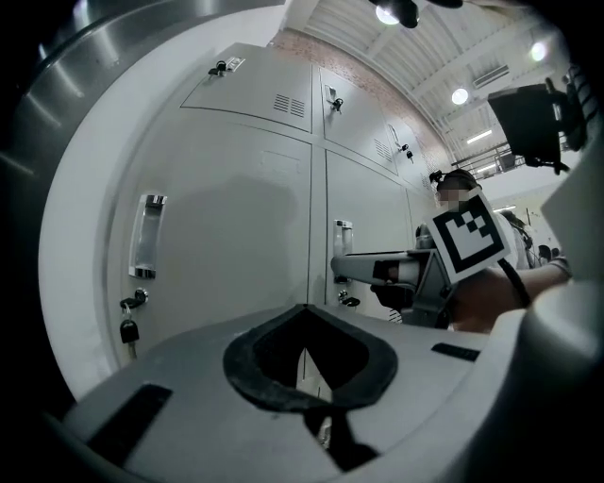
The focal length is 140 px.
Between point (372,159) and point (227,261), the one lying at greater depth is point (372,159).
Between point (202,193) and point (261,124), the nearer to the camera turns out to be point (202,193).
The distance separating point (366,242) and point (202,193) is roughly 11 in.
Looking at point (293,172) and point (361,169), the camera sits closer to point (293,172).
The straight-line distance between point (261,124) and point (293,172) is 4 in.
